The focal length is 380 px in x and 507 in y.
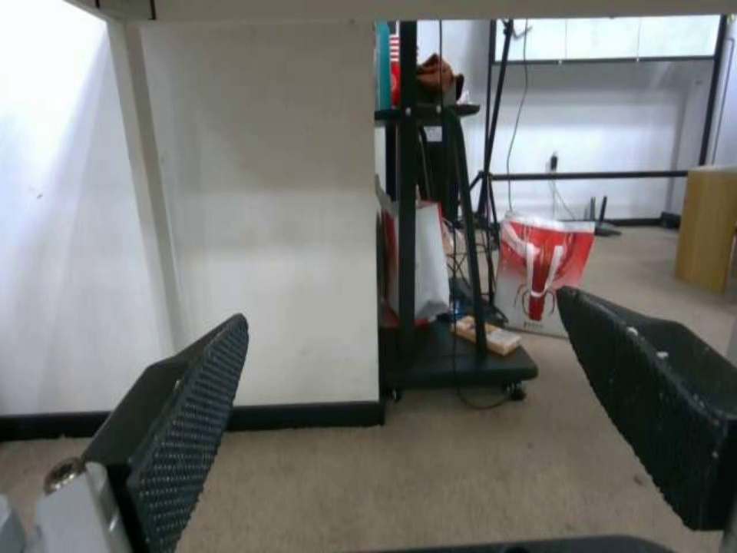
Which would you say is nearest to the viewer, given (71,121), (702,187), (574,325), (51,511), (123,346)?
(51,511)

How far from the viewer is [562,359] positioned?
1.20 metres

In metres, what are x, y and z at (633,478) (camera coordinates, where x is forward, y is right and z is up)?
(0.768, 0.539, -0.297)

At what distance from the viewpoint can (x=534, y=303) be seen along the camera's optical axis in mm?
1313

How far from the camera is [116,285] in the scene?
32.89 inches

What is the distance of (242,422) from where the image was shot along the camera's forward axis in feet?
2.99

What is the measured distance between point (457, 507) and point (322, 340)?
393 mm

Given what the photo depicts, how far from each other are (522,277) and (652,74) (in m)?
2.46

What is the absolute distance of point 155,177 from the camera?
2.331 ft

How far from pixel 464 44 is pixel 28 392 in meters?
2.67

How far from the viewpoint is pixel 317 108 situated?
0.77 meters

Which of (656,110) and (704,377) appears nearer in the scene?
(704,377)

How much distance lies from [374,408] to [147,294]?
56.5 centimetres

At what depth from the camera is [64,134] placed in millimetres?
758

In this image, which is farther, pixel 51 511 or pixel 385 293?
pixel 385 293

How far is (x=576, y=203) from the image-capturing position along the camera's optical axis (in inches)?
116.90

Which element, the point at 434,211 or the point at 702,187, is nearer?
the point at 434,211

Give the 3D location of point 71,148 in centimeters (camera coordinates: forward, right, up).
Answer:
(76.6, -62.8, 21.5)

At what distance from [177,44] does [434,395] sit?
34.06 inches

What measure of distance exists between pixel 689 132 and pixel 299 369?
3395mm

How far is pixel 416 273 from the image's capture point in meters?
1.06

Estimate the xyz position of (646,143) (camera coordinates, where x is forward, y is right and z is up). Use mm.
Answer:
(2912, 2147, 838)

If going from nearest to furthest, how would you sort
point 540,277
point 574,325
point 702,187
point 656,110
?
point 574,325 < point 540,277 < point 702,187 < point 656,110
